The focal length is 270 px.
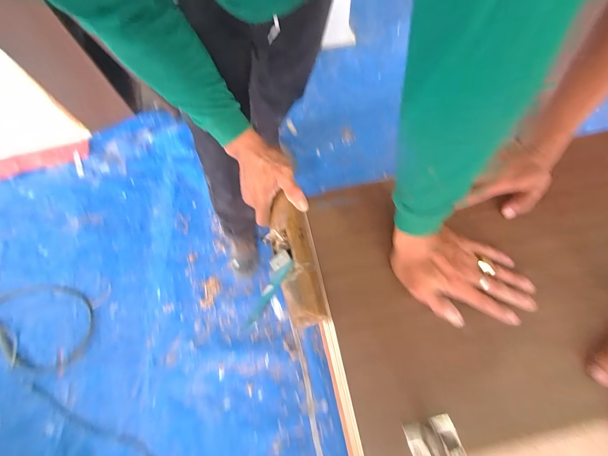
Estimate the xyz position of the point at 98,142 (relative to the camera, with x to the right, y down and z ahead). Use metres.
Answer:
(-1.027, -0.427, 1.363)

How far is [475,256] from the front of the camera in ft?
1.302

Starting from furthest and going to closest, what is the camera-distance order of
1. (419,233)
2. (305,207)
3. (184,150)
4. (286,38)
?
(184,150), (286,38), (305,207), (419,233)

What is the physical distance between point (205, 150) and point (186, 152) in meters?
0.771

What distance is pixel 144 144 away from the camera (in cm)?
133.5

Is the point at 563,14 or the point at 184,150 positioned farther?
the point at 184,150

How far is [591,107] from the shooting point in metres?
0.362

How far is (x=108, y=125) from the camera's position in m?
1.404

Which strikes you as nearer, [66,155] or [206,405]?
[206,405]

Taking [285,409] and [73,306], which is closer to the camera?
[285,409]

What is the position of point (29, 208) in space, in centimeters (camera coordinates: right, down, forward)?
(-126.3, -8.9, 125.5)

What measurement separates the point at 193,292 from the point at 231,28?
0.880m

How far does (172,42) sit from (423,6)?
1.026ft

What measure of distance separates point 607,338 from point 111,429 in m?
1.270

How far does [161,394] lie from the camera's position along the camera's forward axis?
0.925 metres

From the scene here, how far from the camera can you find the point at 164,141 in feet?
4.353

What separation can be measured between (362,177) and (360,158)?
3.96 inches

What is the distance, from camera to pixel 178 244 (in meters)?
1.122

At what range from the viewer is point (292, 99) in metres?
0.874

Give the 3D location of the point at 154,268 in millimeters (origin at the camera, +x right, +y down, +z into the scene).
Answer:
(-605, 164, 1099)

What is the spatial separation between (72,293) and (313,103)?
1.363 meters

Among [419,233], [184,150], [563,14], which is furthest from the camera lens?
[184,150]

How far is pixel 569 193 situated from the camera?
2.224 ft
